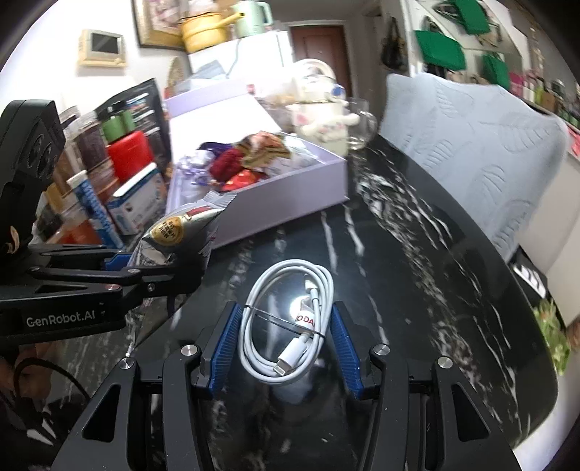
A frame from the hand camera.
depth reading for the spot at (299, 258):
9 inches
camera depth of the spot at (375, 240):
9 inches
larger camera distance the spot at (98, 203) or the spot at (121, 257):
the spot at (98, 203)
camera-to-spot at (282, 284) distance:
8 inches
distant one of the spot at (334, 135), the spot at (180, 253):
the spot at (334, 135)
